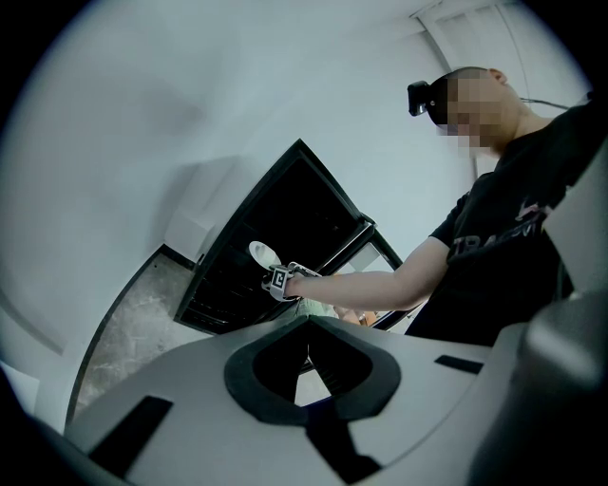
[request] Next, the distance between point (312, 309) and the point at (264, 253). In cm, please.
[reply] 39.4
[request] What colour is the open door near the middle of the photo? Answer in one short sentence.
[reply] The open door is black.
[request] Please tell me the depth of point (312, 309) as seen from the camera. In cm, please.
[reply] 69.2
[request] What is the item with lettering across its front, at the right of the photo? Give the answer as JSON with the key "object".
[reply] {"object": "T-shirt"}
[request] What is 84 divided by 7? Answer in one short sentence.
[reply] 84 divided by 7 is 12.
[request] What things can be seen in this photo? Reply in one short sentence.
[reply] There is a person reaching out an arm, an open door, pale walls, a patch of floor, and part of a device close to the camera.
